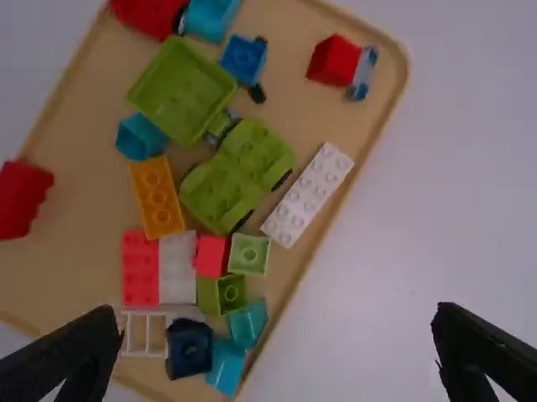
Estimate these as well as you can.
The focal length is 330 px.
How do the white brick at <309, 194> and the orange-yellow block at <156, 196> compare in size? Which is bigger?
white brick

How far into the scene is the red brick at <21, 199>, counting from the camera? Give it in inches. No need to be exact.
10

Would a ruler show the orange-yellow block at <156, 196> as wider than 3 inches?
no

